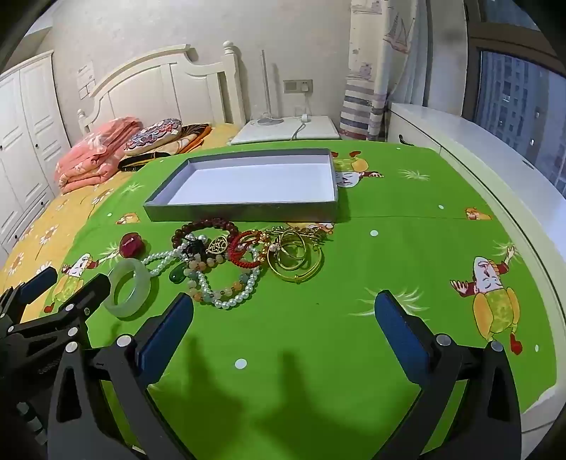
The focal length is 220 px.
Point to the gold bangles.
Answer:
(295, 262)

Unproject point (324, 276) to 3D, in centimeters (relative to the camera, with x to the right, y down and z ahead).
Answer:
(4.0, 4.3, 21.7)

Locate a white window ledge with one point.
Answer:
(494, 170)

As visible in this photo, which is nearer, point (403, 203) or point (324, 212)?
point (324, 212)

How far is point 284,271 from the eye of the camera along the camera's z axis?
8.89 inches

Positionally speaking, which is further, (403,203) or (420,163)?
(420,163)

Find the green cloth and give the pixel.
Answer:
(388, 255)

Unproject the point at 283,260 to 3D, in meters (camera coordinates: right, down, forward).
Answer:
(-0.001, 0.029, 0.236)

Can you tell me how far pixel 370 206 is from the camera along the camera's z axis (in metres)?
0.29

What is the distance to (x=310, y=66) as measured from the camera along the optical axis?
1.00 meters

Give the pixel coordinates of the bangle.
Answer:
[128, 291]

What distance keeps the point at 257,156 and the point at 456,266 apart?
373mm

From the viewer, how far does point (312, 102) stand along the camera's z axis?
1156mm

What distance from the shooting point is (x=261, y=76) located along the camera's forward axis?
105.8 centimetres

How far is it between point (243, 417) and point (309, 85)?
142.5 centimetres

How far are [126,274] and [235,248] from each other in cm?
16.3

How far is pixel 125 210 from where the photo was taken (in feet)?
1.15

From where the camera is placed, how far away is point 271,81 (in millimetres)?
1082

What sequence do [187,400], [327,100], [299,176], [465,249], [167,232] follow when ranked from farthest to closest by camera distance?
[327,100], [299,176], [167,232], [465,249], [187,400]

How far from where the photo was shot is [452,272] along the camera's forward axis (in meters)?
0.20

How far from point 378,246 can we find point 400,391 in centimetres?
16.1
